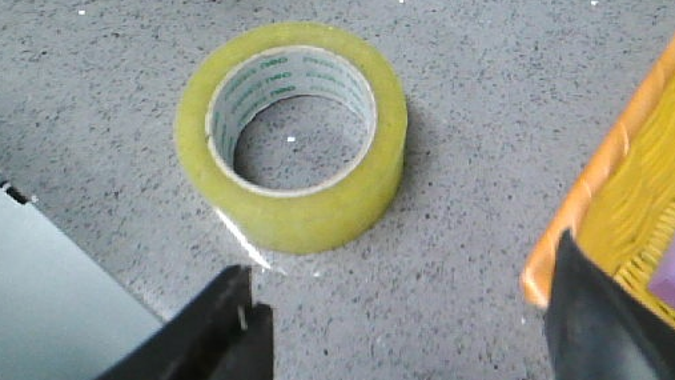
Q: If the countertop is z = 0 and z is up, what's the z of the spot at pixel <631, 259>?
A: Approximately 0.8 in.
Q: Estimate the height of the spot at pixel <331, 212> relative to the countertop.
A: Approximately 1.8 in.
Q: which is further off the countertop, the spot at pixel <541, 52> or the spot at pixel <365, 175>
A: The spot at pixel <365, 175>.
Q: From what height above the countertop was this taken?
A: Approximately 13.0 in.
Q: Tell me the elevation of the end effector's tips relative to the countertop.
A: Approximately 8.3 in.
